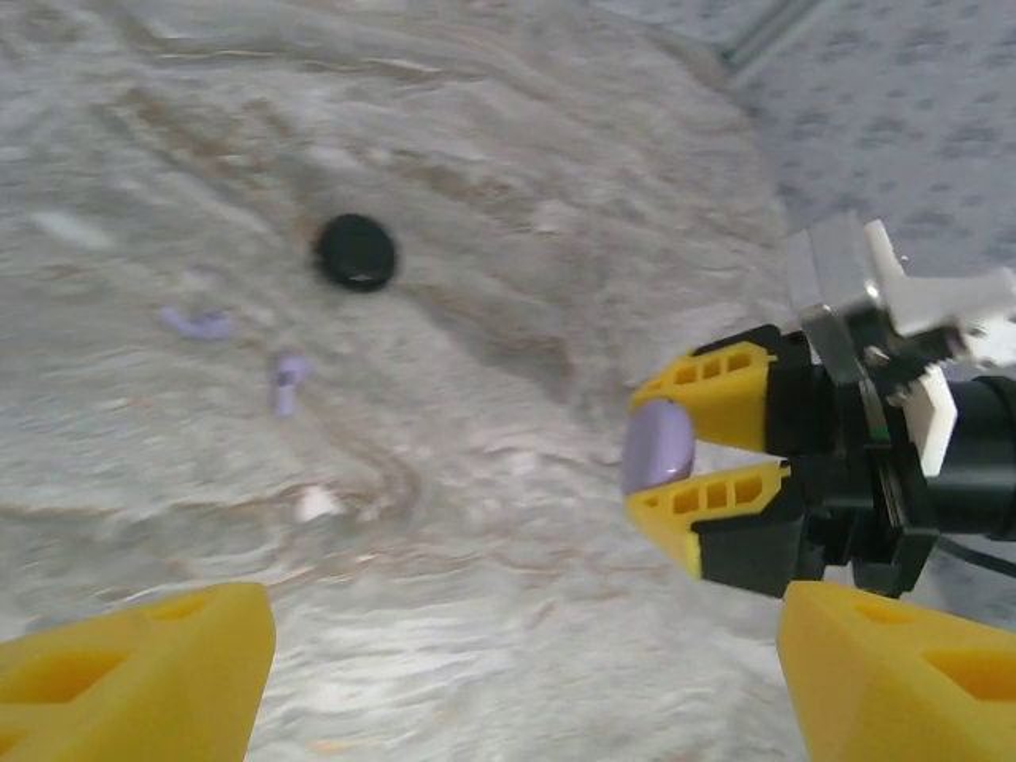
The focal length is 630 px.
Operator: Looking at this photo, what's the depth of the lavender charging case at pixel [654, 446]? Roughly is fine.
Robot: about 25 cm
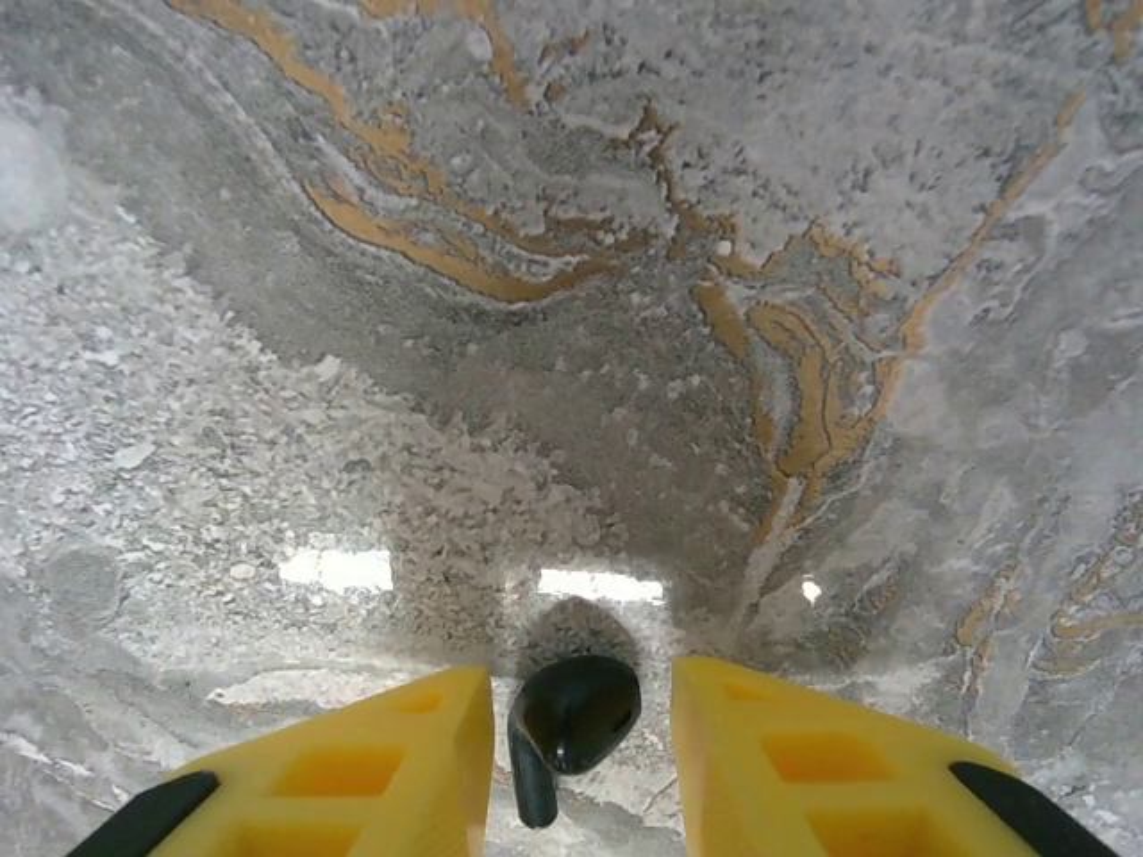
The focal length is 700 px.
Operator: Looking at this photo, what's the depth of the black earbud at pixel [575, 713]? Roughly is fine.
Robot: about 9 cm
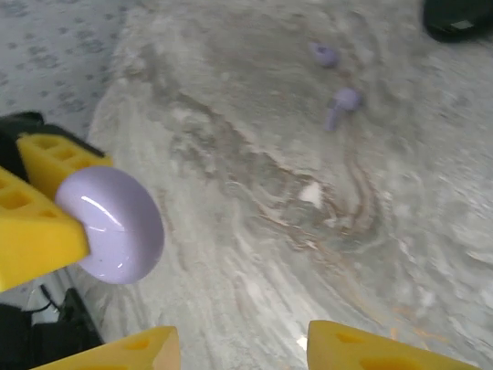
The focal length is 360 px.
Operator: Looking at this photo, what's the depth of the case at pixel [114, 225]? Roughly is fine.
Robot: about 13 cm
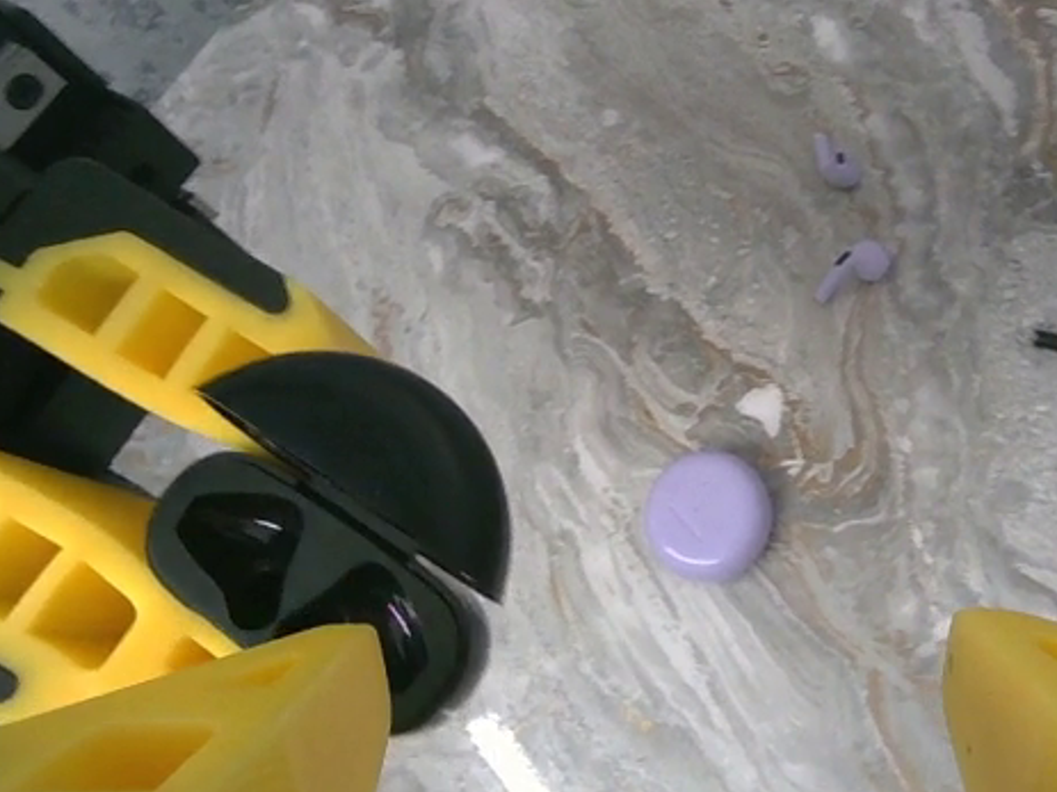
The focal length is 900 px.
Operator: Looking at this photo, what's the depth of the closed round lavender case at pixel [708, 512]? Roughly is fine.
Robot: about 33 cm
